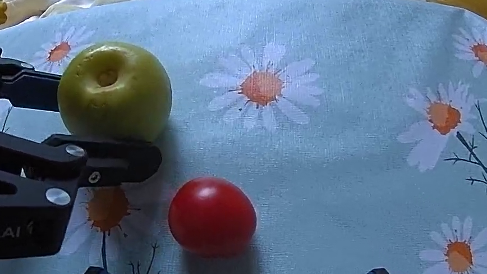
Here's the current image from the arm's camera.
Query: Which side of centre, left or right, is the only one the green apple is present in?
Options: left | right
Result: left
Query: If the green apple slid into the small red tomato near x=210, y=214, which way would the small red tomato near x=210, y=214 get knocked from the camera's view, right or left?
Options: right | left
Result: right
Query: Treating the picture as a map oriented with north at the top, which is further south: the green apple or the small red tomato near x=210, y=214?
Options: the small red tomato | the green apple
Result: the small red tomato
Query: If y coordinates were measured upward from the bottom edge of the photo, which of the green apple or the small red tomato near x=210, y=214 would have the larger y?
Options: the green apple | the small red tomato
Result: the green apple
